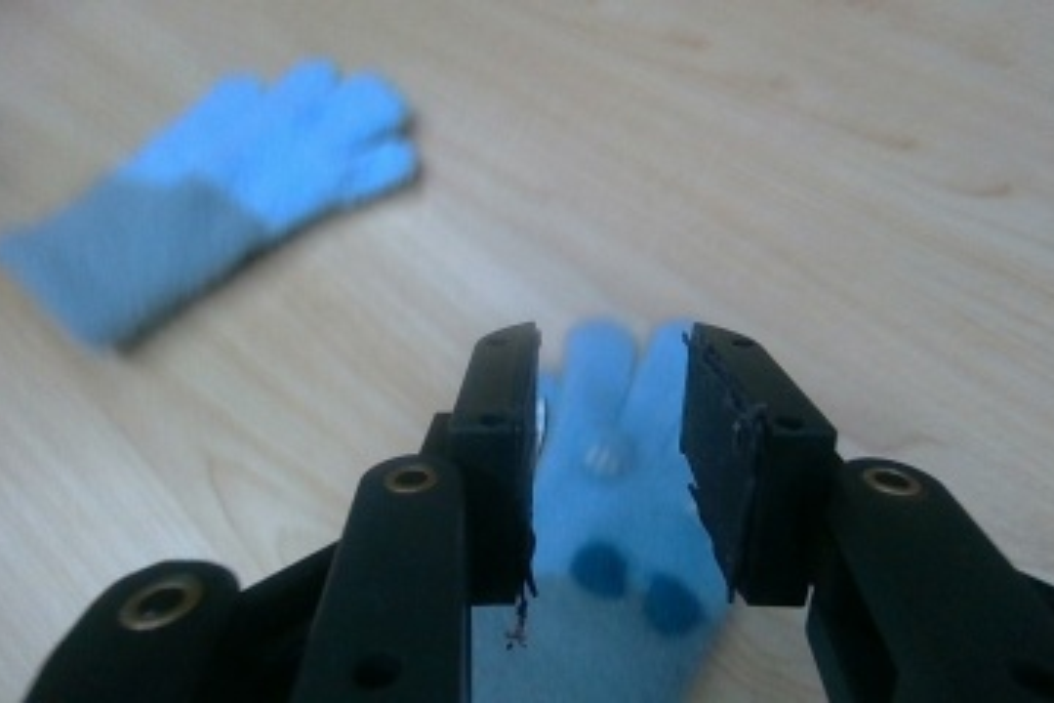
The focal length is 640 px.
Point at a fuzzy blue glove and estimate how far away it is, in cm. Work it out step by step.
Location: (288, 150)
Endpoints: (31, 292), (387, 88)
Span in pixels = √((387 - 31)² + (292 - 88)²) = 410 px
True span ≈ 12.6 cm
Depth = focal length × true span / span in pixels = 640 × 12.6 / 410 = 19.7 cm
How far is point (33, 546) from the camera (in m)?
0.168
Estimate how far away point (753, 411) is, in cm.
7.6
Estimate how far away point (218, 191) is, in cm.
19.9
